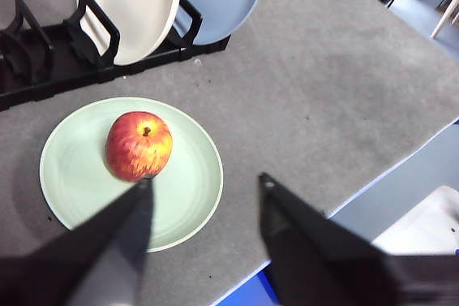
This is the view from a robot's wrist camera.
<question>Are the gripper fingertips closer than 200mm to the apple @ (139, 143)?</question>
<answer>No.</answer>
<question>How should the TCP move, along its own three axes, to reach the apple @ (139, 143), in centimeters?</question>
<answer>It's 6.9cm to the left, 9.3cm down and 23.1cm forward in the gripper's frame.</answer>
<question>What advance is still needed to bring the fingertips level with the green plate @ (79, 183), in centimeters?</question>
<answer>Roughly 23.2cm.</answer>
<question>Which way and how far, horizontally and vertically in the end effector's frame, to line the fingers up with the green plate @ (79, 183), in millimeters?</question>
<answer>Go 138mm to the left and 141mm down.</answer>
